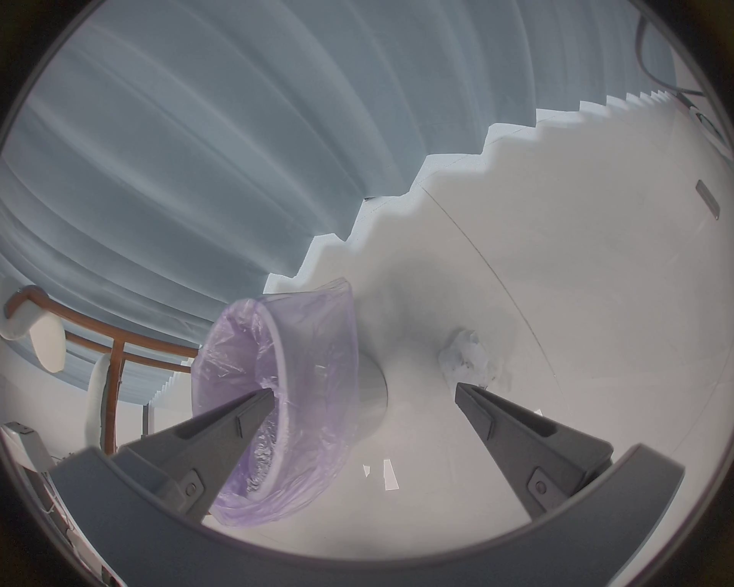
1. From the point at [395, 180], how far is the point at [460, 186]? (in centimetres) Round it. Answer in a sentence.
The distance of the point at [395, 180] from the point at [460, 186] is about 16 cm.
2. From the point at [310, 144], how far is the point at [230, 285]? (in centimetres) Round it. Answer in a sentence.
The distance of the point at [310, 144] from the point at [230, 285] is about 43 cm.
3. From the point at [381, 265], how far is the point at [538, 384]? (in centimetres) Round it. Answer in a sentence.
The distance of the point at [381, 265] from the point at [538, 384] is about 37 cm.
